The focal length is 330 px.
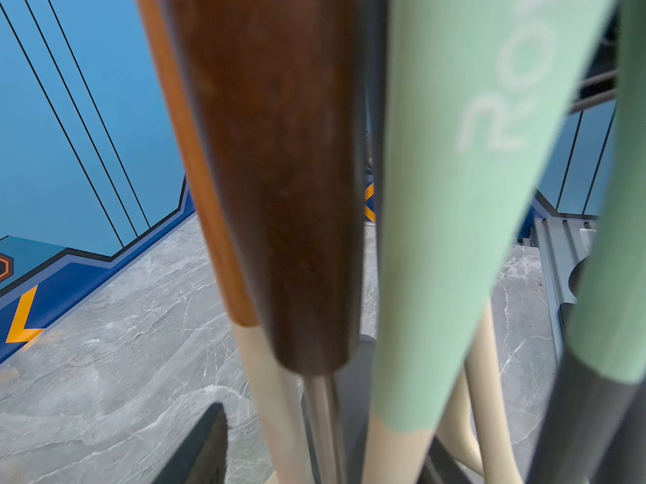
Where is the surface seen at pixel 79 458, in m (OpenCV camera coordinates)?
(-0.269, 0.223, 0.359)

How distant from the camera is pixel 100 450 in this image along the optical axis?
1.188 ft

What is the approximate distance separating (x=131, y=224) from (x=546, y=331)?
74.9 cm

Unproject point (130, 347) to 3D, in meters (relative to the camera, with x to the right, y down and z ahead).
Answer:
(-0.283, 0.145, 0.478)

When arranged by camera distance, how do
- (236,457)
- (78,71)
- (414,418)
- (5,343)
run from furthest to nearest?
(78,71) → (5,343) → (236,457) → (414,418)

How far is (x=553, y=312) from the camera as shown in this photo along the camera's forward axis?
1.429ft

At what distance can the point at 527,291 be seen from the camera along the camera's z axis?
471 millimetres

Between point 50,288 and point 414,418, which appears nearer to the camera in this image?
point 414,418

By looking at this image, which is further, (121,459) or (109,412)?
(109,412)

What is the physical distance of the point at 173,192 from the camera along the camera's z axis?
78.1cm

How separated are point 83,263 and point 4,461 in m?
0.326

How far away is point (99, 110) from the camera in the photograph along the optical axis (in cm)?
59.8

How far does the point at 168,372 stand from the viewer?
43.5cm

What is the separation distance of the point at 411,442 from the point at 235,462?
1.119ft

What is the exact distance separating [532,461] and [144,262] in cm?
70.6

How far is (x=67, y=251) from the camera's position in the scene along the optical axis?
58.1cm

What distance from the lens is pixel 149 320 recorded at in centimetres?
51.7

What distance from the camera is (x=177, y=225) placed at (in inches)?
31.75

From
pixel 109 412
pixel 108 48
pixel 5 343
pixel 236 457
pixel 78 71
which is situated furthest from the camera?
pixel 108 48

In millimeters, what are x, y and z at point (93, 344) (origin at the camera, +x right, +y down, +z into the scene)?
(-350, 146, 492)

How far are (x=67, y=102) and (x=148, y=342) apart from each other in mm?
413

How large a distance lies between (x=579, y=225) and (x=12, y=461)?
85.0 cm

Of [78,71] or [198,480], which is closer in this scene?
[198,480]
